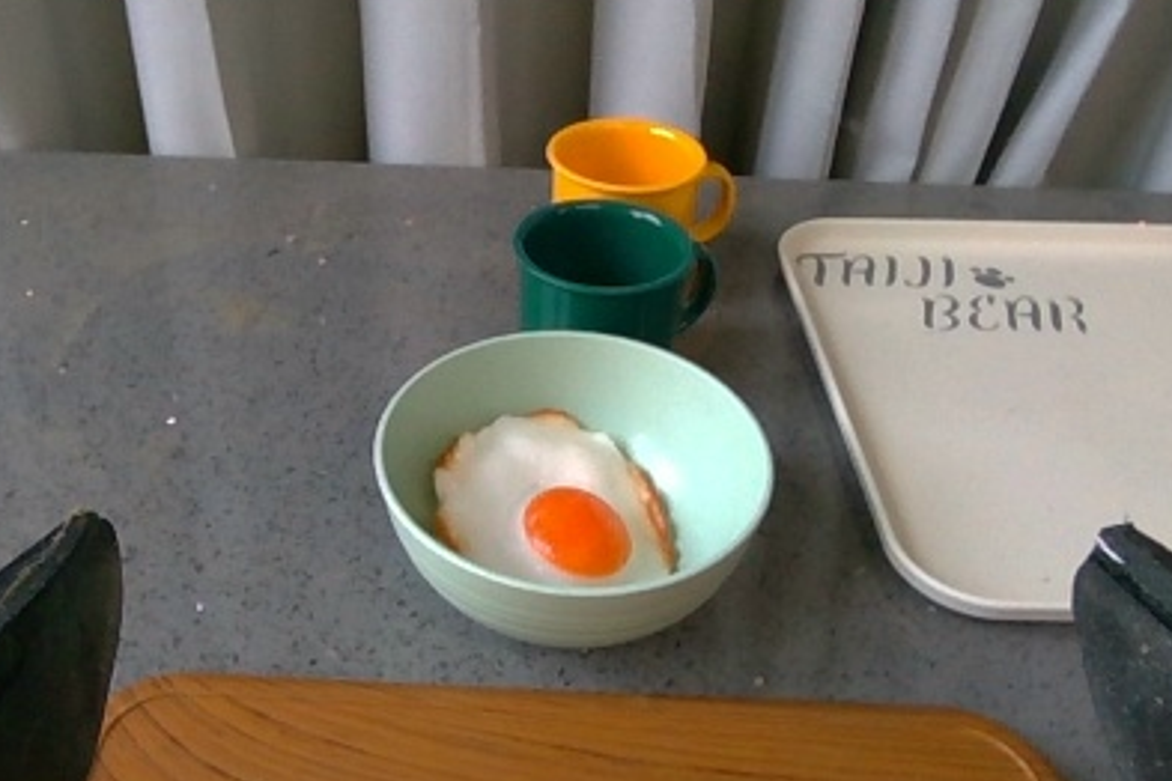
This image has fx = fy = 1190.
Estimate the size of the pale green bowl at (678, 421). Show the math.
True span: about 12.5 cm
Edge pixels: (380, 488), (770, 488)
Apparent span = 770 - 380 = 390 px
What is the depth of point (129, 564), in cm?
42.2
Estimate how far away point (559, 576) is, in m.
0.386
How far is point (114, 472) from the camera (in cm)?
46.4
